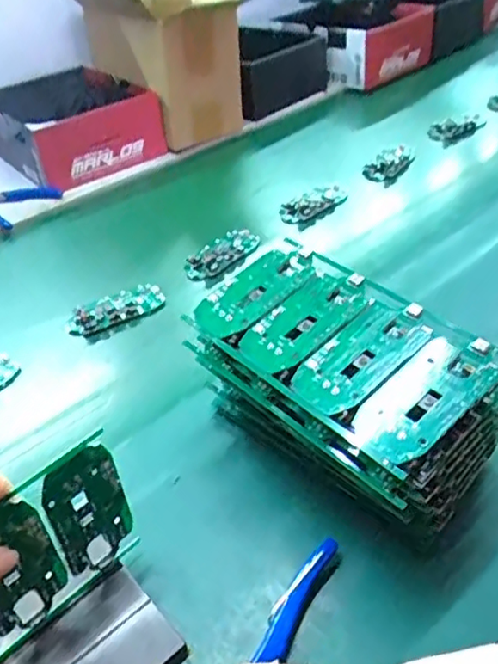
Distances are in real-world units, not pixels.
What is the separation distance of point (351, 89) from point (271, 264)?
674 mm

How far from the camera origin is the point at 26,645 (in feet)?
1.17

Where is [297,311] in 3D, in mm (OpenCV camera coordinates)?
(33, -14, 417)

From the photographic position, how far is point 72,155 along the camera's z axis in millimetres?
785

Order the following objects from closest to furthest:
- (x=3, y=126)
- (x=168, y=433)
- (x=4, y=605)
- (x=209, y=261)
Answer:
(x=4, y=605), (x=168, y=433), (x=209, y=261), (x=3, y=126)

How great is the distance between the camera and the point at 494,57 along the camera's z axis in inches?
42.98

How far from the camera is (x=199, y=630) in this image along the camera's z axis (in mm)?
358

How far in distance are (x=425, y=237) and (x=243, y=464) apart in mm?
363

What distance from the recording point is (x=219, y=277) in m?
0.65

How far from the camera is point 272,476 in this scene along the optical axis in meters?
0.44

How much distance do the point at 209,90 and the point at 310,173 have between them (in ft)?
1.52

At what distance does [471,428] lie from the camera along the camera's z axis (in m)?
0.36

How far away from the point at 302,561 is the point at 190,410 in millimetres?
160

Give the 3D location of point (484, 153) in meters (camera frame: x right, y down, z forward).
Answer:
(0.532, -0.403, 1.400)

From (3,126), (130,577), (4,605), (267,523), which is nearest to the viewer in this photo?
(4,605)

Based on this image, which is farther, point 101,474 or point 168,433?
point 168,433

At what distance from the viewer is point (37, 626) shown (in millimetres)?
351

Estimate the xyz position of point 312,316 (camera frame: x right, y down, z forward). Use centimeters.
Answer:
(4.3, -1.0, 41.3)

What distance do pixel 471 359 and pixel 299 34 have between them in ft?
2.51

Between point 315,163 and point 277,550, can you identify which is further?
point 315,163

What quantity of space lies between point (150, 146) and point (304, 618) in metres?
0.67

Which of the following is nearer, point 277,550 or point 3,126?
point 277,550

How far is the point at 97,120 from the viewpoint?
0.78 m
